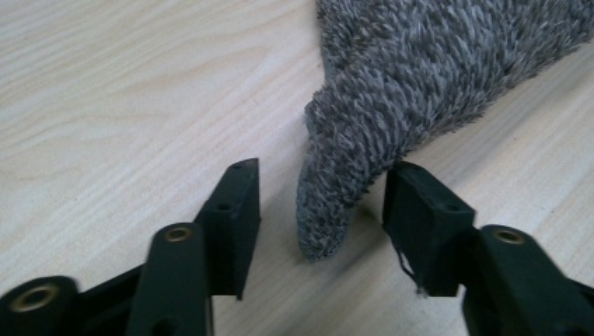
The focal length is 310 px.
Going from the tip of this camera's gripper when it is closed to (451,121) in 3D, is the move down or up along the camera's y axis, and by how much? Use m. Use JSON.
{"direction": "up", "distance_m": 0.021}

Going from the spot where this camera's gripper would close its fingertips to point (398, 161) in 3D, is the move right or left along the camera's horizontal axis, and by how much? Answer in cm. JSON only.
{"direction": "right", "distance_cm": 2.0}

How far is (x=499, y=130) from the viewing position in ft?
0.425

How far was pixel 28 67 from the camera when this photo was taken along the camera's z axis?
0.464 feet

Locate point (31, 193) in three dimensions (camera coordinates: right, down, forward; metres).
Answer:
(-0.103, 0.010, 0.117)

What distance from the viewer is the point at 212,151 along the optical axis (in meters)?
0.125

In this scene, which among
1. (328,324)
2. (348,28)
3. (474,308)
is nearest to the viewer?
(474,308)

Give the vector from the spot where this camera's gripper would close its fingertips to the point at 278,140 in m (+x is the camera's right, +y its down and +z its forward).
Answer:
(-0.018, -0.019, 0.013)

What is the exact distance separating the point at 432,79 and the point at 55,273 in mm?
137

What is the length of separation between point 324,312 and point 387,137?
0.061 m

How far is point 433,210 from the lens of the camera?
69 millimetres

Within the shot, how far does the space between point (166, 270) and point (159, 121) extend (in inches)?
3.55

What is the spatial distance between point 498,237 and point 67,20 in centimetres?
20.5

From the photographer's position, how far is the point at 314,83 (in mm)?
139

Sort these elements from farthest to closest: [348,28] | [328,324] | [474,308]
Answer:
[348,28] > [328,324] > [474,308]

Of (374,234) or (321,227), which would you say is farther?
(374,234)

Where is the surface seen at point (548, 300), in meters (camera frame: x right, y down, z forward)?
(0.042, 0.022, 0.050)

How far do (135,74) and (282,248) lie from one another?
10.5cm

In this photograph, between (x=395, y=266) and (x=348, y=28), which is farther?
(x=348, y=28)

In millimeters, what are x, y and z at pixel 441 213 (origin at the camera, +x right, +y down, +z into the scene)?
(33, 10, 68)

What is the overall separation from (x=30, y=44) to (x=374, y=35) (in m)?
0.164

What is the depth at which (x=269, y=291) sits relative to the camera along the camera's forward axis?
10.3 cm

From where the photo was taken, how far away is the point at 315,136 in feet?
0.313

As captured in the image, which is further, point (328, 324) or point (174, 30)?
point (174, 30)

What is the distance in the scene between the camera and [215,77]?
14.0 cm

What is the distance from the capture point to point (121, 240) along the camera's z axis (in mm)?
110

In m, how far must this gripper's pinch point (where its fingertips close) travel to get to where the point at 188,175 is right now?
0.053
